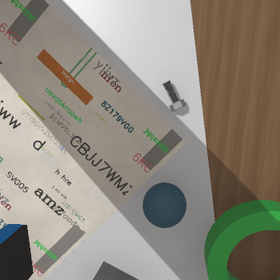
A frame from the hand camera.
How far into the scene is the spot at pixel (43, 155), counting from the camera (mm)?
244
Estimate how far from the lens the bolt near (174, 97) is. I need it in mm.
208
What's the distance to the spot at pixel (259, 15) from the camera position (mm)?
195
